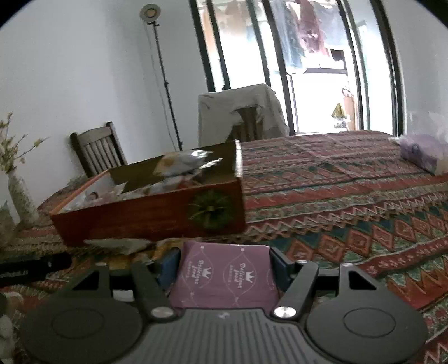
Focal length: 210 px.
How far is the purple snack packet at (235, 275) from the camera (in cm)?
11.6
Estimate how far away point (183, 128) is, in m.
1.87
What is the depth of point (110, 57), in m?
1.09
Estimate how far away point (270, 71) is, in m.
1.75
